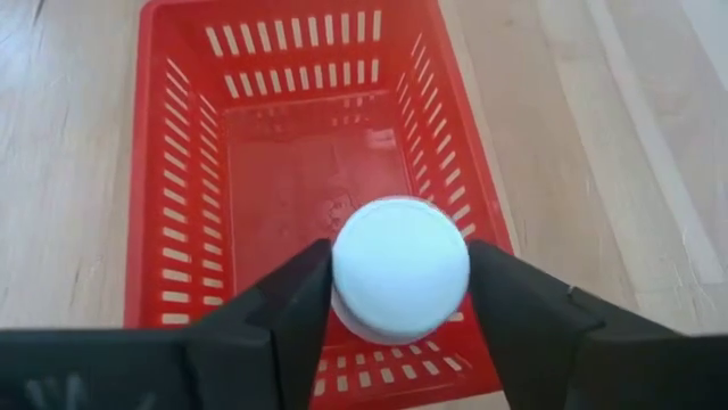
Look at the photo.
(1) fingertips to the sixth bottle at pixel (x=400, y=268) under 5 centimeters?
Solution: Yes.
